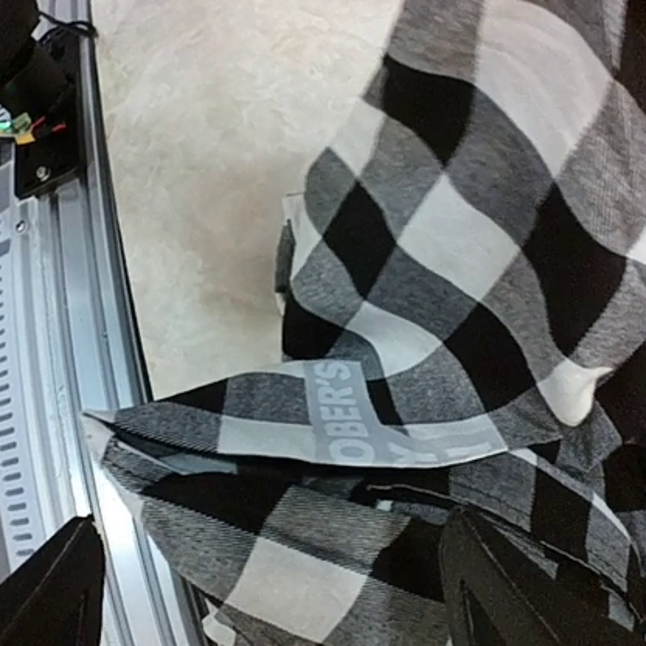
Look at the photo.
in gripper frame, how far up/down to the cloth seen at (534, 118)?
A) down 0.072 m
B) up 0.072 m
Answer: B) up 0.072 m
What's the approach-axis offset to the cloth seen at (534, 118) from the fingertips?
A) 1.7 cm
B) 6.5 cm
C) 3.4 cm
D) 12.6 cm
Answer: B) 6.5 cm
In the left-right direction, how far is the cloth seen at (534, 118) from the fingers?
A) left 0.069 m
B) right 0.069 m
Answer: B) right 0.069 m
